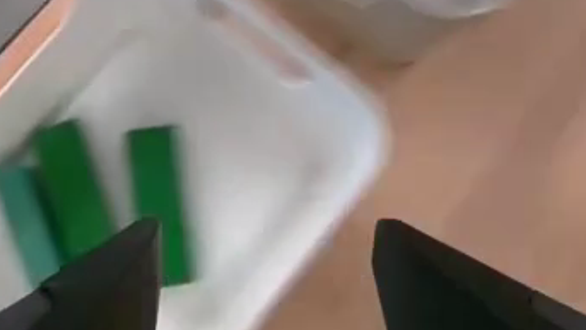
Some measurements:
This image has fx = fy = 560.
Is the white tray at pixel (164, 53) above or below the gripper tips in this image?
Above
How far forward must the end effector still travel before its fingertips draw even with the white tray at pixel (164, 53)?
185 mm
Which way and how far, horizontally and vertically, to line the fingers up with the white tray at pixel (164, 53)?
Left 43 mm, then up 5 mm
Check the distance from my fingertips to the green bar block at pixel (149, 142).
160 mm
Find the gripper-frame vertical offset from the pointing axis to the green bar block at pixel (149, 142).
Down 31 mm
